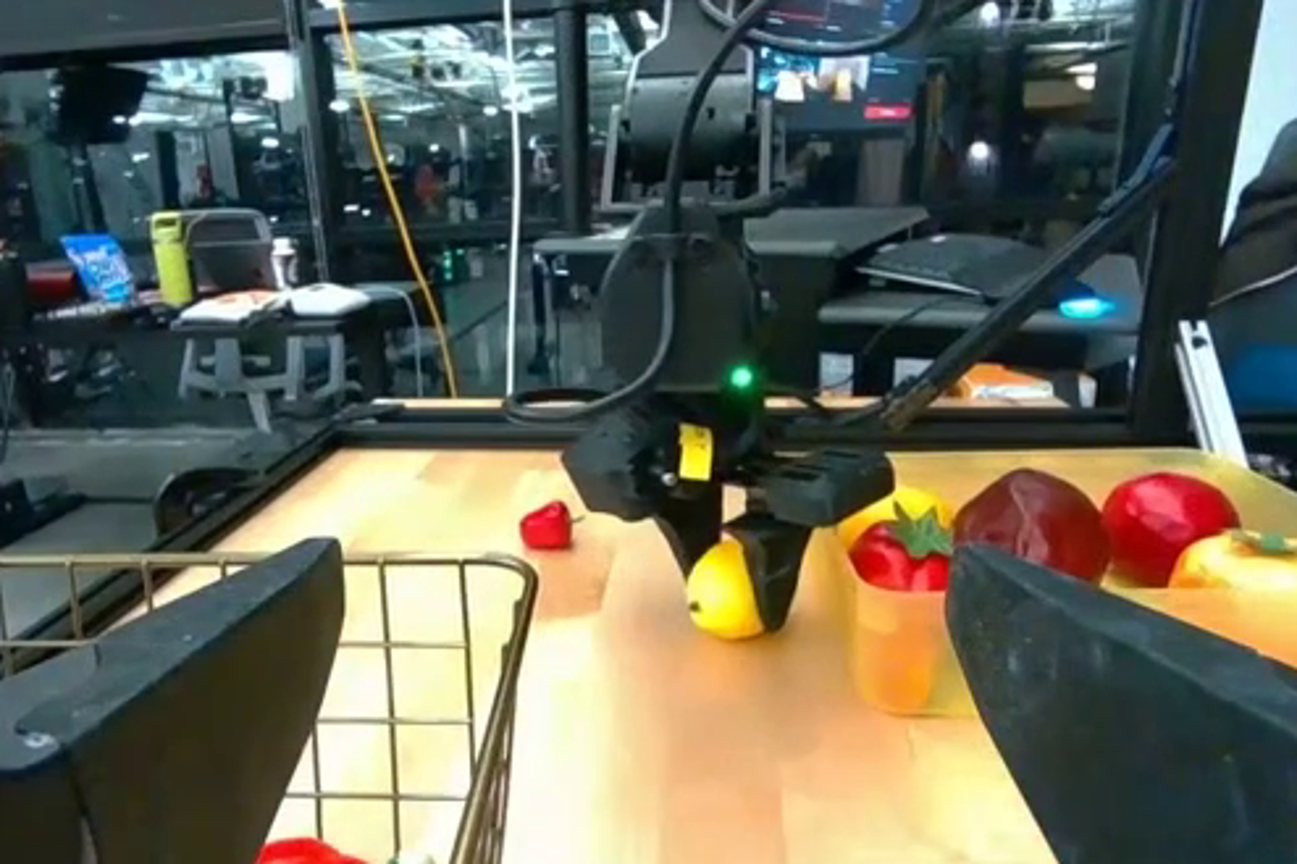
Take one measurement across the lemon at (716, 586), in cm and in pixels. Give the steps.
Actual size ≈ 4.8 cm
Edges: (707, 552), (732, 640)
Size in the image = √((732 - 707)² + (640 - 552)²) = 91 px
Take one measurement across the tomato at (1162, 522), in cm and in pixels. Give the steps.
Actual size ≈ 3.6 cm
Edges: (1130, 482), (1183, 547)
Size in the image = √((1183 - 1130)² + (547 - 482)²) = 84 px
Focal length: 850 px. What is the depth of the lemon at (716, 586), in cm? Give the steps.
Depth = focal length × actual size / size in the image = 850 × 4.8 / 91 = 44.8 cm
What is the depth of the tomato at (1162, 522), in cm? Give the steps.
Depth = focal length × actual size / size in the image = 850 × 3.6 / 84 = 36.4 cm
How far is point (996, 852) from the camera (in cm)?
31.2
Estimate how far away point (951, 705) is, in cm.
38.0
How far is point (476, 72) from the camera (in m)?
3.263
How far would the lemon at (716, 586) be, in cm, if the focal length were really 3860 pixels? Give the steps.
Depth = focal length × actual size / size in the image = 3860 × 4.8 / 91 = 203.6 cm
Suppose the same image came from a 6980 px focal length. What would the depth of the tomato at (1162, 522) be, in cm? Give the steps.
Depth = focal length × actual size / size in the image = 6980 × 3.6 / 84 = 299.1 cm
